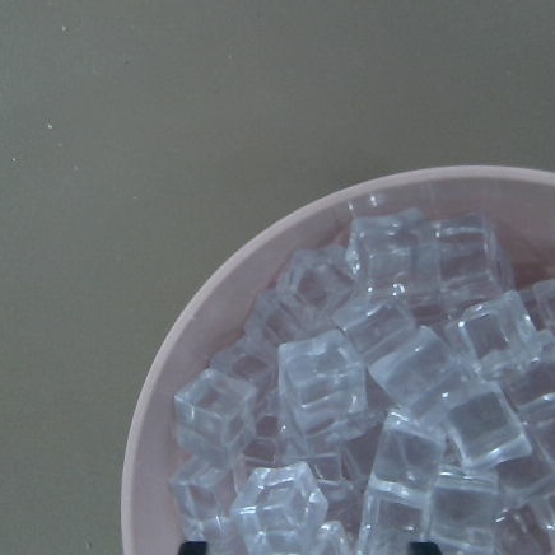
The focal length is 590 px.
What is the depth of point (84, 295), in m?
0.285
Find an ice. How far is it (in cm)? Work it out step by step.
Position in the image: (279, 509)
Edge pixels: (232, 517), (325, 503)
Apparent size = √((325 - 232)² + (517 - 503)²) = 94 px
Physical size ≈ 3.2 cm
Depth = focal length · physical size / apparent size = 590 · 3.2 / 94 = 20.1 cm
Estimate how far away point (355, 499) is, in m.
0.199
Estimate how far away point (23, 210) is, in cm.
29.2
